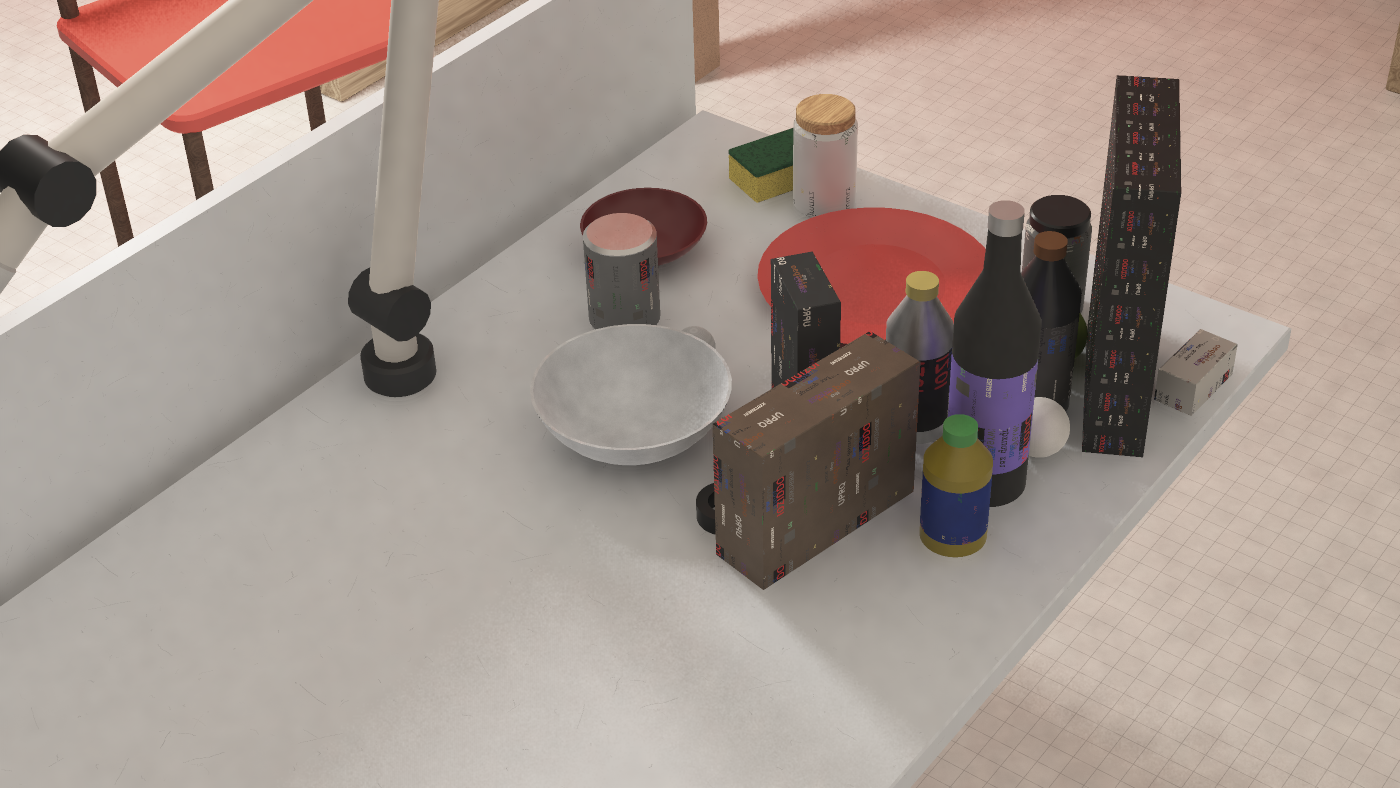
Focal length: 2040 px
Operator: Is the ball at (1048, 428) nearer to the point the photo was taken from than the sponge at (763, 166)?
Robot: yes
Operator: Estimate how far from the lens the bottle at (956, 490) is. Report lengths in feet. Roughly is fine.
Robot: approx. 6 feet
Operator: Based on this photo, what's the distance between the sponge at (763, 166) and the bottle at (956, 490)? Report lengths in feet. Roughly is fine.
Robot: approx. 2 feet
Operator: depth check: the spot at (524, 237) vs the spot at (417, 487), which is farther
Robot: the spot at (524, 237)
